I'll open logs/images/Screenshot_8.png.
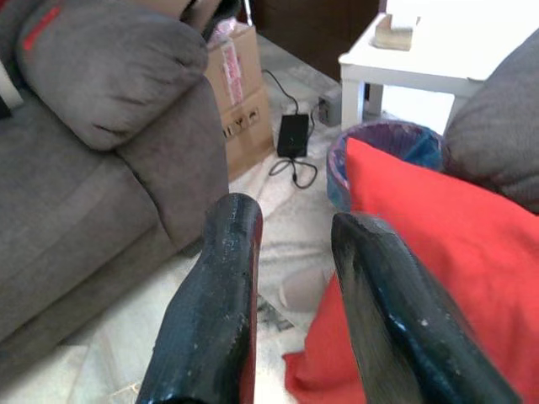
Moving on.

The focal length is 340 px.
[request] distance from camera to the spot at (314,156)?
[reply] About 44.0 in
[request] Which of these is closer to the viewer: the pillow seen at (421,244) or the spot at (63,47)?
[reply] The pillow seen at (421,244)
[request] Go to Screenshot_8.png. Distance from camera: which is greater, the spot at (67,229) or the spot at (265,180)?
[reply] The spot at (265,180)
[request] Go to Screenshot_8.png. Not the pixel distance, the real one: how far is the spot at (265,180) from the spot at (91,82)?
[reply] About 24.1 in
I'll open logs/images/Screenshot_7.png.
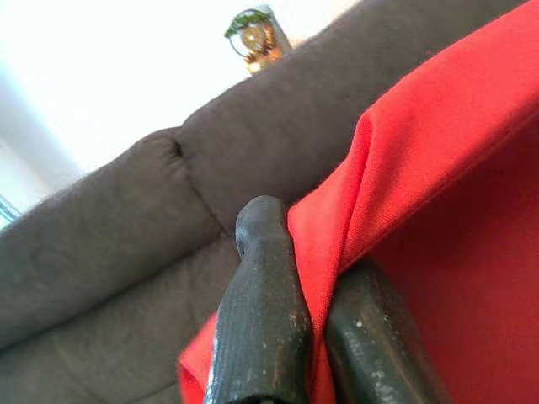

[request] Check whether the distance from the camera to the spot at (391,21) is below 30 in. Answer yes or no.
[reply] Yes
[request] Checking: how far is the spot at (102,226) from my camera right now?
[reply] About 22.3 in
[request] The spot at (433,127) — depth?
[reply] About 2.4 in
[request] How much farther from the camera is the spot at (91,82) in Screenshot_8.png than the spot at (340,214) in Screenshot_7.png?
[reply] 19.0 in
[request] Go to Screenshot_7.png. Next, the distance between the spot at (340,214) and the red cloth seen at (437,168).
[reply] About 0.7 in
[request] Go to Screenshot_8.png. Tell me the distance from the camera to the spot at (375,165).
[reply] About 15.8 in
